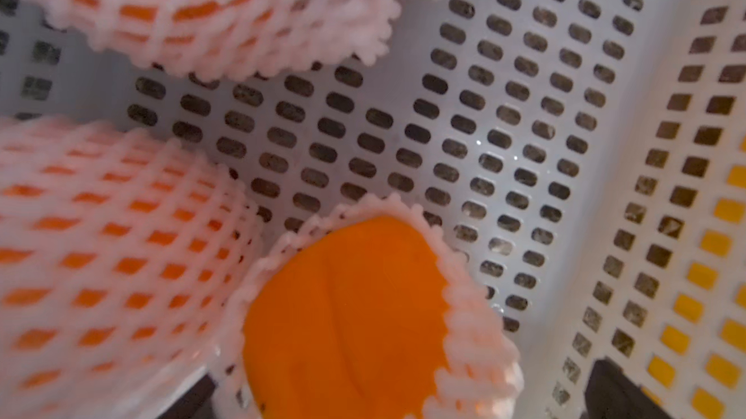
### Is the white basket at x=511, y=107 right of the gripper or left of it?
right

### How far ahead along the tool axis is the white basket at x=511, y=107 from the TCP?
8.5 cm

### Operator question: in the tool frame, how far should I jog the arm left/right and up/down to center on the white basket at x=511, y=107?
4.1 cm to the right / 3.9 cm up

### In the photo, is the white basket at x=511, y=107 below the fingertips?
no

